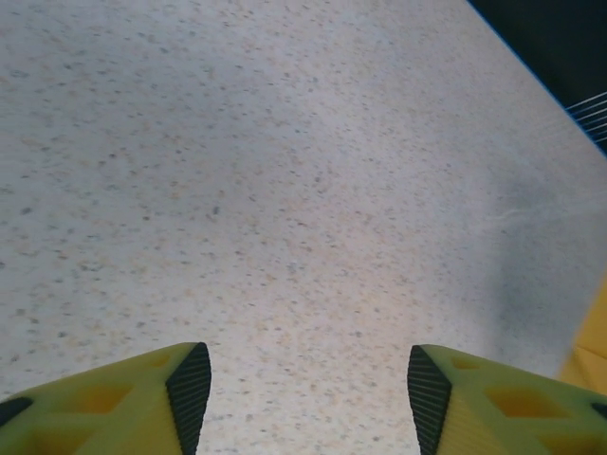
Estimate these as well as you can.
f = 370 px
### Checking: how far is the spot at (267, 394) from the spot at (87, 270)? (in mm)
125 mm

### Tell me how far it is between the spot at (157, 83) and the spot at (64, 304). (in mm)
136 mm

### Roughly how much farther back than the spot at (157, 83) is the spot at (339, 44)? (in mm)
97 mm

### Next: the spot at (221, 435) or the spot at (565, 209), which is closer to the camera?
The spot at (221, 435)

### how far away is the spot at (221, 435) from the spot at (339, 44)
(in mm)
309 mm

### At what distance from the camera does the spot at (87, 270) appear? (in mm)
185 mm

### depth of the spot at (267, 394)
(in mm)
224 mm

